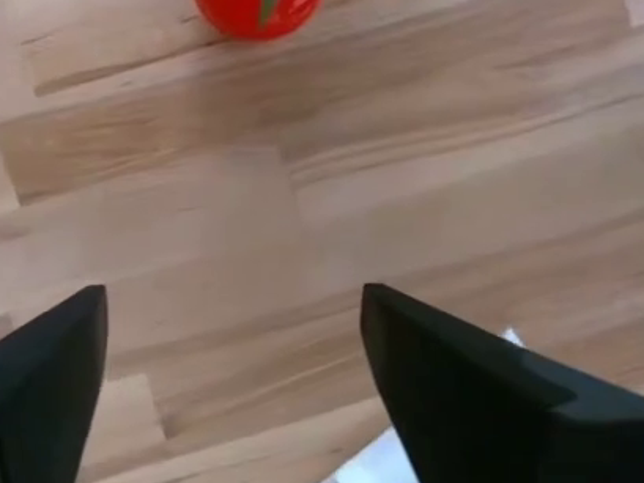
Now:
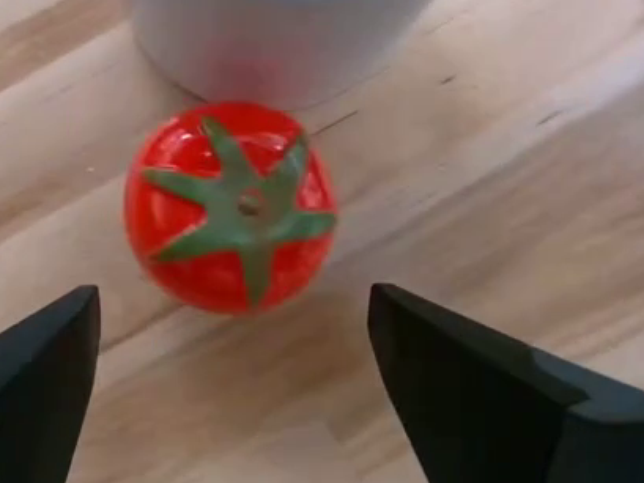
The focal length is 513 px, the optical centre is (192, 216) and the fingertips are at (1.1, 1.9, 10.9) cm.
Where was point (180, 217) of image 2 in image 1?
out of view
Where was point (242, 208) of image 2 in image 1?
out of view
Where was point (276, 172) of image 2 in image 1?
out of view
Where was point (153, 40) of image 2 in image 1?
out of view
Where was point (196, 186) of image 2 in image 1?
out of view
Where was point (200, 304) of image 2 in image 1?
[227, 19]
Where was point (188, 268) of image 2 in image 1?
out of view
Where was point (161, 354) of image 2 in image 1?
[183, 75]
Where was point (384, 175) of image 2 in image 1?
out of view
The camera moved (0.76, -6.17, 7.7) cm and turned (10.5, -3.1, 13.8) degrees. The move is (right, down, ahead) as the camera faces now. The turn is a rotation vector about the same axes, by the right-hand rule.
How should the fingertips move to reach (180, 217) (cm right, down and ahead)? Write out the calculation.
Match in image 1: out of view, so can't triangulate
Estimated depth ≈ 11.5 cm
Right of the camera = (x - centre x) × depth / focal length = (180 - 192) × 11.5 / 513 = -0.3 cm
Down from the camera = (y - centre y) × depth / focal length = (217 - 216) × 11.5 / 513 = 0.0 cm
Offset = (right, down, depth) - fingertips = (-0.3, 0.0, 11.5) - (1.1, 1.9, 10.9) = (-1.4, -1.9, 0.6) cm
Would closing now pinch that exact spot? maybe
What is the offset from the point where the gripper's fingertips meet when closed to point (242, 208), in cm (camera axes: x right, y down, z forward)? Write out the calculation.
Match in image 1: out of view, so can't triangulate
Estimated depth ≈ 11.4 cm
Right of the camera = (x - centre x) × depth / focal length = (242 - 192) × 11.4 / 513 = 1.1 cm
Down from the camera = (y - centre y) × depth / focal length = (208 - 216) × 11.4 / 513 = -0.2 cm
Offset = (right, down, depth) - fingertips = (1.1, -0.2, 11.4) - (1.1, 1.9, 10.9) = (0.0, -2.1, 0.5) cm
Would closing now pinch that exact spot? maybe
